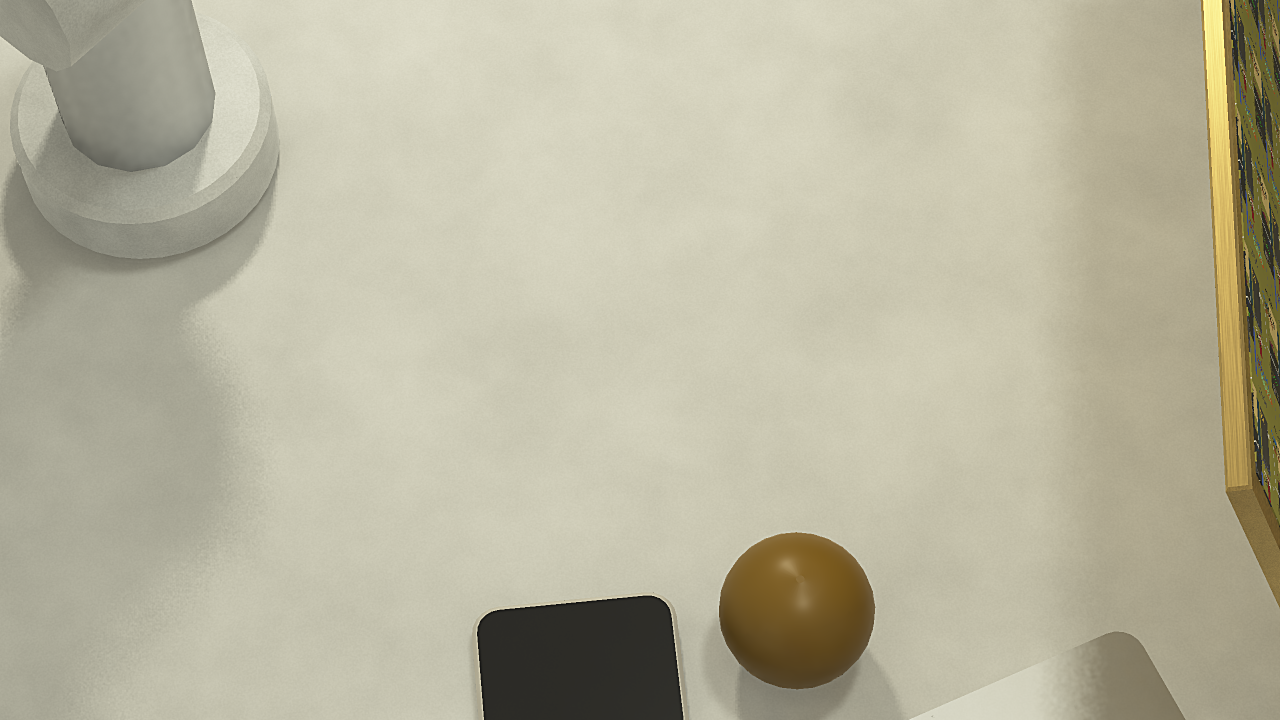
Prompt: What distance separates point (314,324) from the ball at (796,610) (inches)? Leave out the unit.
Response: 9.5

Prompt: Pick the farther one: point (1268,394) or point (38,452).
Response: point (38,452)

Prompt: Report the point-to-point distance between point (128,129) and point (1268,394). I need it in inches. Leave out the unit.
Response: 17.6

Prompt: How far from the camera would you say the ball at (796,610) is (inches)? Leave out the unit.
Response: 38.2

Prompt: What's the distance from my viewpoint to point (539,626) (inches)? Leave out the unit.
Response: 40.1

Prompt: i need the depth for point (225,601)
I need it in inches. Leave out the unit.
Response: 40.7

Prompt: I'd like the distance from the camera to point (24,161). I need it in inches. Leave out the unit.
Response: 42.8

Prompt: How much distance separates the camera from point (314,324) (inches)? Leave out the unit.
Response: 42.9

